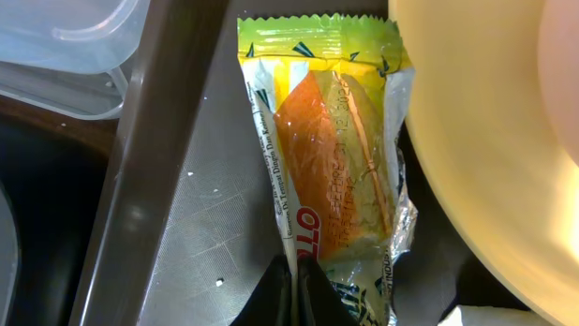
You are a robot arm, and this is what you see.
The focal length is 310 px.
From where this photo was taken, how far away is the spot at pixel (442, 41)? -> Approximately 7.6 centimetres.
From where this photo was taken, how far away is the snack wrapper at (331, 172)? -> Approximately 8.0 centimetres.
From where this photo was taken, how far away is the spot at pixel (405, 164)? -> Approximately 8.5 centimetres.
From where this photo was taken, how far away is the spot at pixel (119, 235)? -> Approximately 9.6 centimetres.
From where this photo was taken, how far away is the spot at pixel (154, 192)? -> Approximately 9.9 centimetres.
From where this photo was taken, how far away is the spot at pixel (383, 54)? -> Approximately 7.4 centimetres.
